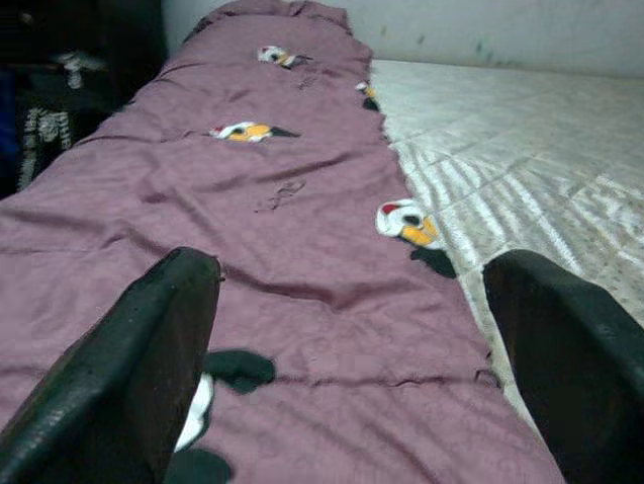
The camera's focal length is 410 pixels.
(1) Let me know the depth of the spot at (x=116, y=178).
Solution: Roughly 514 mm from the viewpoint.
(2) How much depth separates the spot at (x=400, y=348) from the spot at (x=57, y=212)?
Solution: About 129 mm.
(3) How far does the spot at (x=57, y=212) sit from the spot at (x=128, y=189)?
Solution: 83 mm or so.
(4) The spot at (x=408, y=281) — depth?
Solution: I'd say 357 mm.
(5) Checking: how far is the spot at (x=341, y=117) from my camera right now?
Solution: I'd estimate 733 mm.
